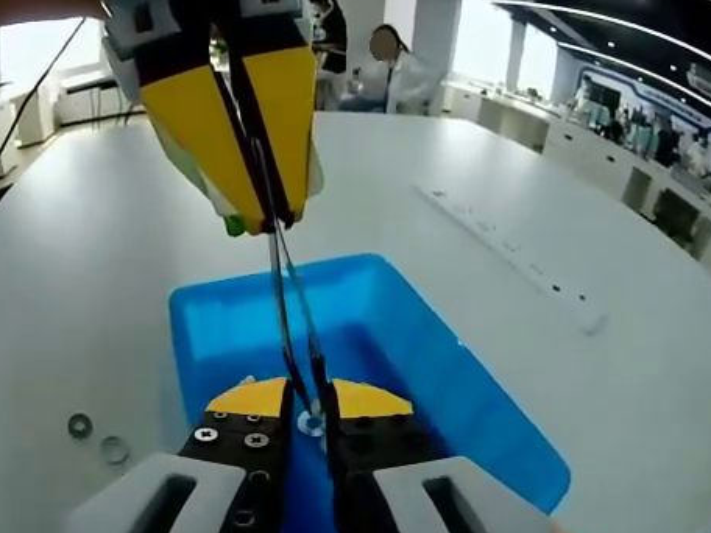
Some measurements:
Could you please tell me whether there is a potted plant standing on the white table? No, there is no potted plant on the white table.
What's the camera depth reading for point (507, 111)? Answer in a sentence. Point (507, 111) has a depth from the camera of 2395 millimeters.
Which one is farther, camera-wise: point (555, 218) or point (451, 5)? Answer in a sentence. Looking at point (555, 218) and point (451, 5), the one further back is point (451, 5).
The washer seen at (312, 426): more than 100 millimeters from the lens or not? Yes.
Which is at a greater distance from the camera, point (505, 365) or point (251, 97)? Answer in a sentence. Comparing point (505, 365) with point (251, 97), the object at greater depth is point (505, 365).
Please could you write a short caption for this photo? Robot grippers with tweezers over a blue tray
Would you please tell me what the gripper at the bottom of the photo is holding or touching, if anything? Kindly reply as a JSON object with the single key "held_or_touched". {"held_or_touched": "metal tweezers"}
